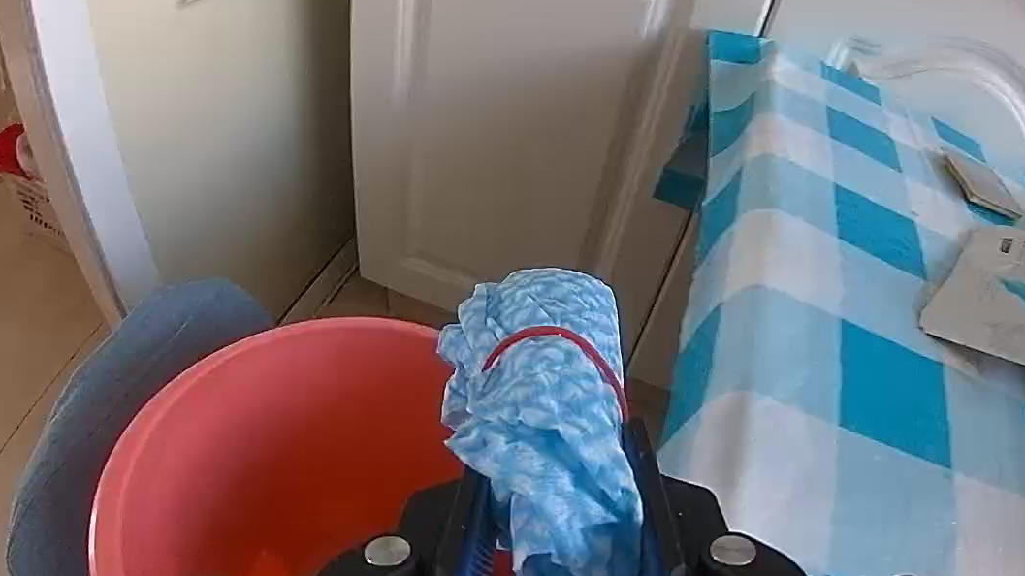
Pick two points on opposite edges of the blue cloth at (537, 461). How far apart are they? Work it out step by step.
Real size ≈ 2.5 cm
Edge pixels: (476, 469), (623, 451)
Size in the image = sqrt((623 - 476)^2 + (469 - 451)^2) = 148 px
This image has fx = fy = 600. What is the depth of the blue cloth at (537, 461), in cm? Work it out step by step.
Depth = focal length * real size / size in the image = 600 * 2.5 / 148 = 10.1 cm
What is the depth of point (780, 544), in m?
0.152
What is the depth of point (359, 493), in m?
0.349
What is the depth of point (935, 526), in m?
0.163
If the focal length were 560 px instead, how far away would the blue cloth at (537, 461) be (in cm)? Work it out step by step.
Depth = focal length * real size / size in the image = 560 * 2.5 / 148 = 9.5 cm
